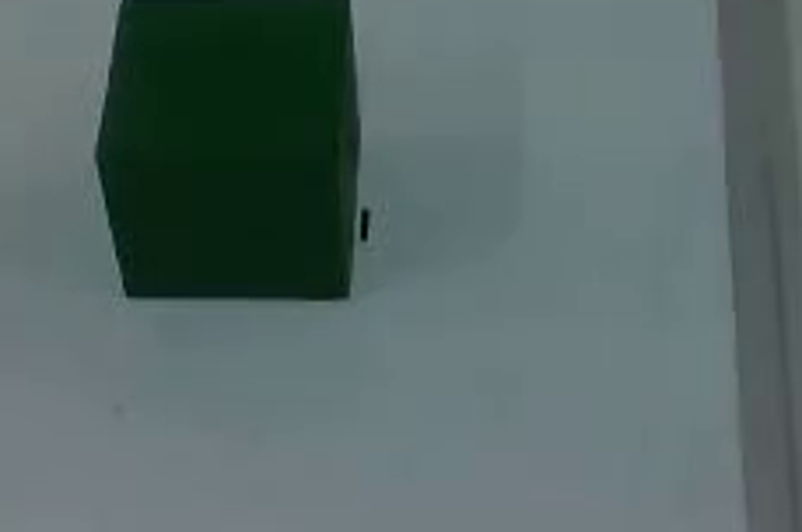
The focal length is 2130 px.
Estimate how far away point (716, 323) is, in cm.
45.0
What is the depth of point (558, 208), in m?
0.472
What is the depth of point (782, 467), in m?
0.428
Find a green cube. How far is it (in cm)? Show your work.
Pixel: (225, 141)
Edge pixels: (99, 141), (358, 141)
Apparent span = 358 - 99 = 259 px
Real span ~ 5.2 cm
Depth = focal length * real span / apparent span = 2130 * 5.2 / 259 = 42.8 cm
